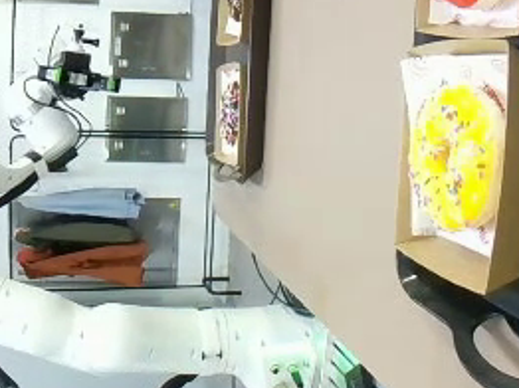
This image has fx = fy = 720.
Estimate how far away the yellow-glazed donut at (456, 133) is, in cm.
45.4
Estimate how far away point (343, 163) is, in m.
0.710
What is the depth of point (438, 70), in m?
0.444
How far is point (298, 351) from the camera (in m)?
1.149
